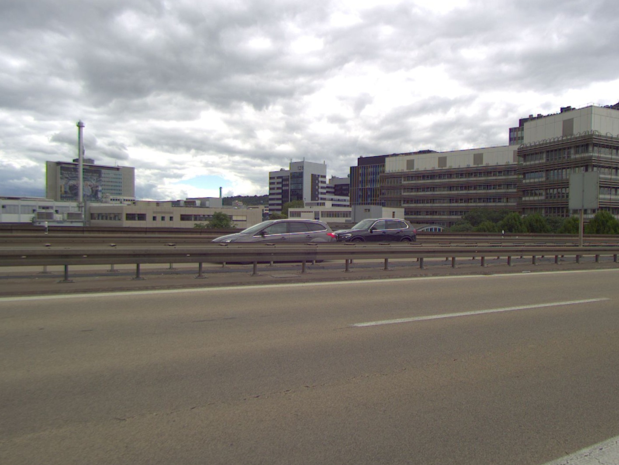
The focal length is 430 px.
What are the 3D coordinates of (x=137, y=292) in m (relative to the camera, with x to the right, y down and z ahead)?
(-3.04, 1.03, 7.79)

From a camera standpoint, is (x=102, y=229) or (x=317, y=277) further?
(x=102, y=229)

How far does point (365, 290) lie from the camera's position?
8635mm

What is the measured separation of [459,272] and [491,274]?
824 millimetres

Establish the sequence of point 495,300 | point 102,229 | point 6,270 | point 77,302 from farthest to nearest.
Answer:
point 102,229, point 6,270, point 495,300, point 77,302

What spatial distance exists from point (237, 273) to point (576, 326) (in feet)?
22.5

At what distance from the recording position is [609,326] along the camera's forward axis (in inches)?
240

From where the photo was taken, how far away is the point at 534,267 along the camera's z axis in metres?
13.9

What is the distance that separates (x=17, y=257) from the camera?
8.18 meters

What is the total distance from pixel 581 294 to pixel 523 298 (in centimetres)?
173

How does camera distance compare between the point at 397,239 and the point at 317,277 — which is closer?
the point at 317,277

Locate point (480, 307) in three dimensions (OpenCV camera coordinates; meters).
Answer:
(2.89, 1.22, 7.17)

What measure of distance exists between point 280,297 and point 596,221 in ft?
220

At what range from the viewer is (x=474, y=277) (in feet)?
35.4

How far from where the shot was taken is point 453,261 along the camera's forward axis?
14059 millimetres

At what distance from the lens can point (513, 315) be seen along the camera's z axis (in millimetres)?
6708

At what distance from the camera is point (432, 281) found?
10.1 meters

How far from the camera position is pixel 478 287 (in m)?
9.34

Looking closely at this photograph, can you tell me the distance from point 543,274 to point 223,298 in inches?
363

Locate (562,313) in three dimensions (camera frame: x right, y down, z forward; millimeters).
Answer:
(4189, 1285, 6995)

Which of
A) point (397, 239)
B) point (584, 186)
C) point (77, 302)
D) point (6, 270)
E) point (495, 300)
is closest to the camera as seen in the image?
point (77, 302)

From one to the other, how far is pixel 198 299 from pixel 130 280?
2.10 meters

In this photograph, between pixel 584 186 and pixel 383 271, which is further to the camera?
pixel 584 186
